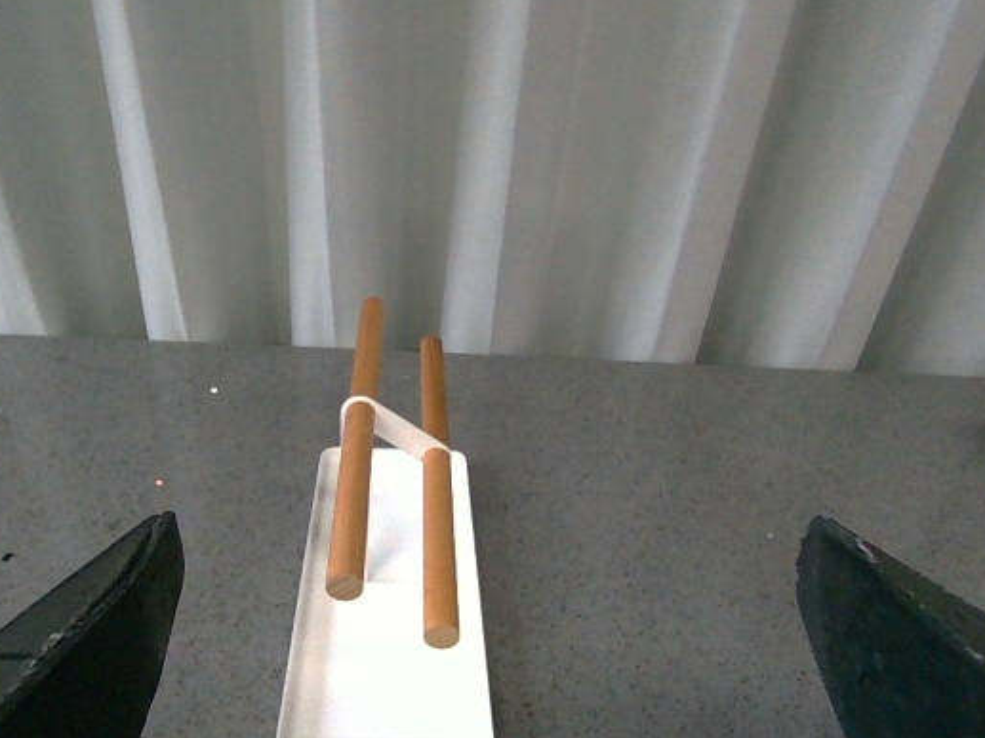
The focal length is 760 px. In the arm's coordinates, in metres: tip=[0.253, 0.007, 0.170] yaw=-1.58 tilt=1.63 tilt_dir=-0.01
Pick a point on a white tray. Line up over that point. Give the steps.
White tray: at (385, 717)
Spot straight below the gripper: below the picture
Offset right in the picture ≈ -0.016 m
Offset up in the picture ≈ 0.185 m
Picture right, in the arm's axes = (cos(yaw), sin(yaw)) = (cos(-1.58), sin(-1.58)) = (-0.009, -1.000)
Picture up, in the arm's axes = (-sin(yaw), cos(yaw)) = (1.000, -0.009)
Move = offset right * picture right + offset up * picture up = -0.016 * (-0.009, -1.000) + 0.185 * (1.000, -0.009) = (0.185, 0.014) m
New position = tip + move = (0.253, 0.007) + (0.185, 0.014) = (0.438, 0.021) m
Length of the move = sqrt(0.185^2 + 0.014^2) = 0.186 m
Lined up before the move (within 0.02 m)? 0.186 >= 0.02, so no
